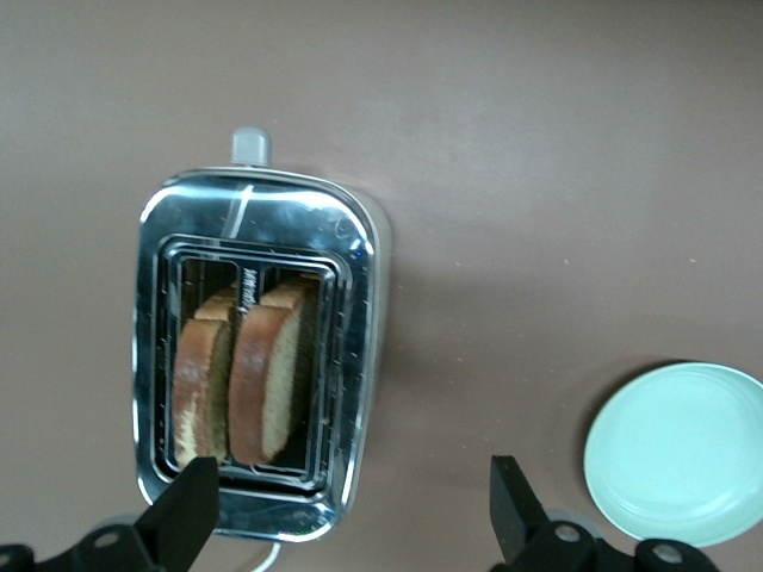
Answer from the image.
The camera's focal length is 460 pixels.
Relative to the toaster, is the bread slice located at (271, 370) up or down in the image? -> down
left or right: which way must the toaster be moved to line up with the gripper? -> right
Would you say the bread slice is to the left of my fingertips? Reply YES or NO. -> YES
